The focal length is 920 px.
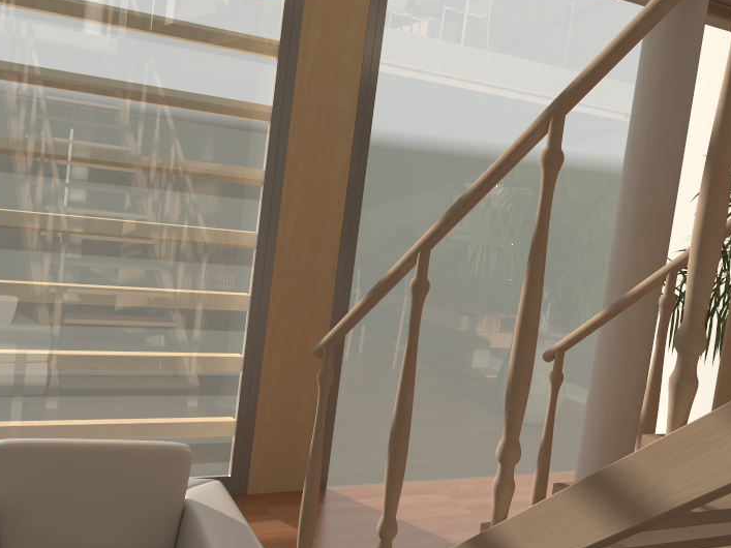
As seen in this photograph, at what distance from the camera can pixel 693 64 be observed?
3241mm

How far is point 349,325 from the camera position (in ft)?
8.59

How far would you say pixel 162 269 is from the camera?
165 inches

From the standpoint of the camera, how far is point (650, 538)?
220cm

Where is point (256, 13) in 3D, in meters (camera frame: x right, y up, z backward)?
(-0.50, 1.20, -4.25)

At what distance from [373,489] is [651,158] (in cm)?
247

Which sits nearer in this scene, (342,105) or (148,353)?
(148,353)

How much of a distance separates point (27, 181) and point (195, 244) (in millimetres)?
805

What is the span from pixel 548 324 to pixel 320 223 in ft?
5.55

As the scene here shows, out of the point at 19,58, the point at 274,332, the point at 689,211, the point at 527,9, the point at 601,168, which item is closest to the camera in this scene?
the point at 19,58

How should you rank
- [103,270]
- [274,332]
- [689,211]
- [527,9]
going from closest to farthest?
1. [103,270]
2. [274,332]
3. [527,9]
4. [689,211]

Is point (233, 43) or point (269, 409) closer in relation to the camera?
point (233, 43)

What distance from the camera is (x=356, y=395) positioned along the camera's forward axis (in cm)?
485

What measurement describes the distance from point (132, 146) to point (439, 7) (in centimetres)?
179

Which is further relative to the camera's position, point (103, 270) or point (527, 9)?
point (527, 9)

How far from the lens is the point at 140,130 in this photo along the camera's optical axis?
4045mm

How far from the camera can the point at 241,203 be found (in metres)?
4.35

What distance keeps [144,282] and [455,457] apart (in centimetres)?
214

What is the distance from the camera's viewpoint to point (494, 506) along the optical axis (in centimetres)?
203

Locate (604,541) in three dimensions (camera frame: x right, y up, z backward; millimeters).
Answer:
(454, -508, -1751)

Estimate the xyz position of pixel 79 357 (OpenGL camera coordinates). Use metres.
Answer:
(-1.28, -0.37, -4.05)

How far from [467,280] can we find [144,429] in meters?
1.95

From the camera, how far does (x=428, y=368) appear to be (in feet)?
16.6
